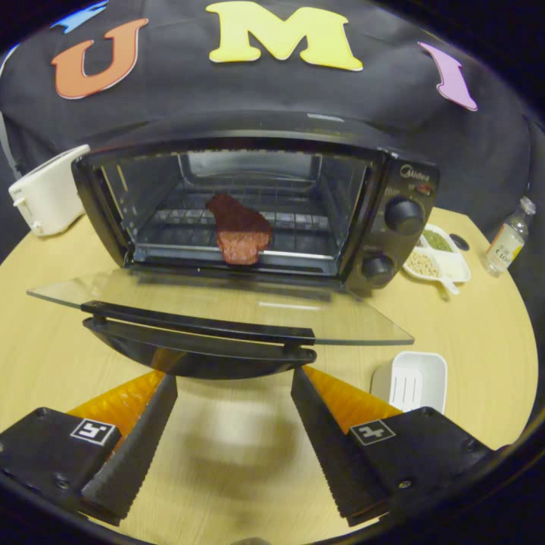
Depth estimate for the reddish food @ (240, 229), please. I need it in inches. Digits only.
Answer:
10.9
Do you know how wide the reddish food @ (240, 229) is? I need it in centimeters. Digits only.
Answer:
6.4
